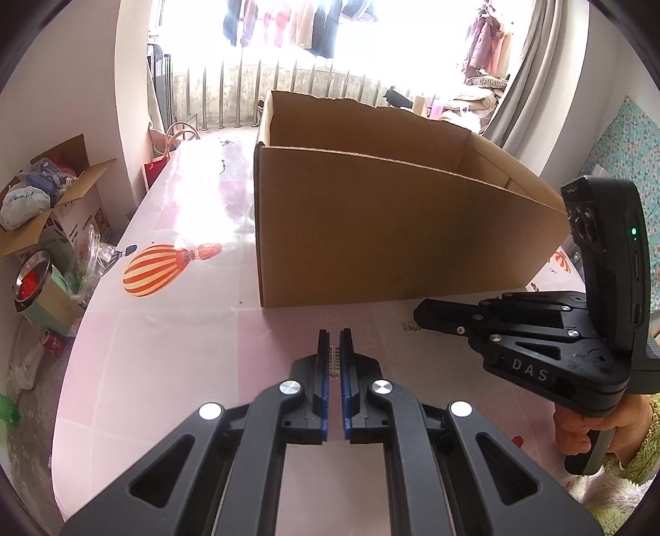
<question>How much extra distance from the camera does point (202, 403) have compared with point (219, 415)?</question>
<answer>2.4 inches</answer>
<question>How much extra distance from the camera does point (219, 195) have compared with point (285, 184)?</question>
<answer>6.0 inches</answer>
<question>How much extra distance from the camera does point (502, 290) have compared with point (331, 451)?</question>
<answer>4.4 inches</answer>
<question>what depth is point (330, 476) at</question>
<answer>4.1 inches</answer>
<question>How distant is point (331, 451) from point (502, 290)?</question>
<answer>9.0 inches</answer>
<question>In three-dimensional space, how far apart are point (202, 403) and point (285, 184)?</question>
<answer>4.9 inches</answer>
